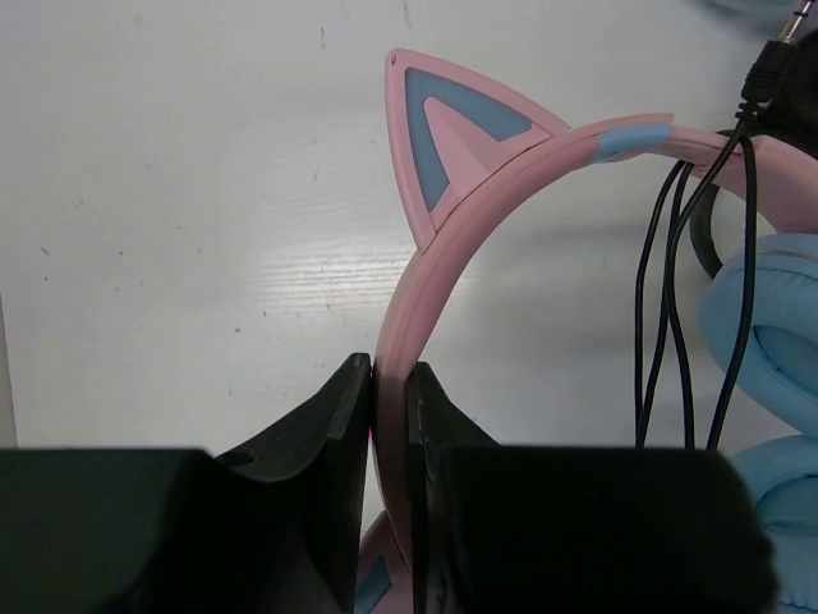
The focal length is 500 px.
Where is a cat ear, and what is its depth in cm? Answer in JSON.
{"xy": [458, 124], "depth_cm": 13.0}
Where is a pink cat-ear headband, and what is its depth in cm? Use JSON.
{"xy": [478, 147], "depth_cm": 13.1}
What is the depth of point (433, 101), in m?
0.129
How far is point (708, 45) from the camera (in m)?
0.328
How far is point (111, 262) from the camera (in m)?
0.402
